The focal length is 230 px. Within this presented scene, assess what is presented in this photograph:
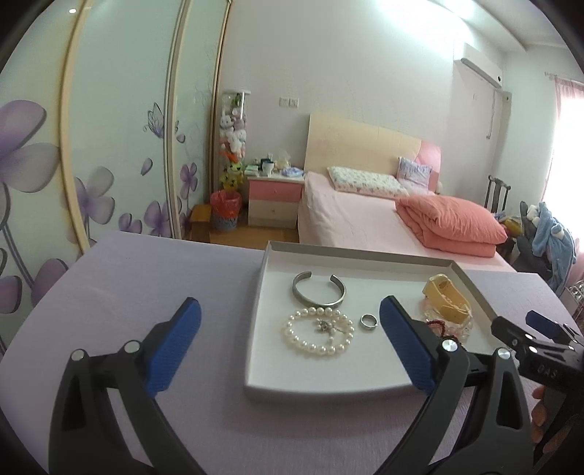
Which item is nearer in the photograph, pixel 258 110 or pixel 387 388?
pixel 387 388

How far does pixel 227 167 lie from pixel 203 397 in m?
1.965

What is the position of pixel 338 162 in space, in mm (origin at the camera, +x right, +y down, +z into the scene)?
(442, -710, 1994)

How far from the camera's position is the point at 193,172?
158.8 cm

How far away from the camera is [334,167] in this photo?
6.336 ft

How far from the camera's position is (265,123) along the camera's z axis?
186.9 centimetres

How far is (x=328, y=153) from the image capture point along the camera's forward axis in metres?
1.953

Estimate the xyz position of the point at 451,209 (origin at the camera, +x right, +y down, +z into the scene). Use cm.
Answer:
(92.3, -16.5, 104.5)

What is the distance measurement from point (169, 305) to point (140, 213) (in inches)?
39.35

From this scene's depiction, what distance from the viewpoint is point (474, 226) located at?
985 mm

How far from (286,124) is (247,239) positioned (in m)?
1.111

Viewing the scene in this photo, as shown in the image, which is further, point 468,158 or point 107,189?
point 468,158

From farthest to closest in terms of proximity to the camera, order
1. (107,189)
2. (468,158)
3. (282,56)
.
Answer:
1. (468,158)
2. (282,56)
3. (107,189)

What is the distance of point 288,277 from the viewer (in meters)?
0.296

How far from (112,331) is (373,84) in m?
2.404

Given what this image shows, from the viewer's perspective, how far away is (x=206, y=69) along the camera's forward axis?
52.63 inches

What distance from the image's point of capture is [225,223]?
5.918 feet
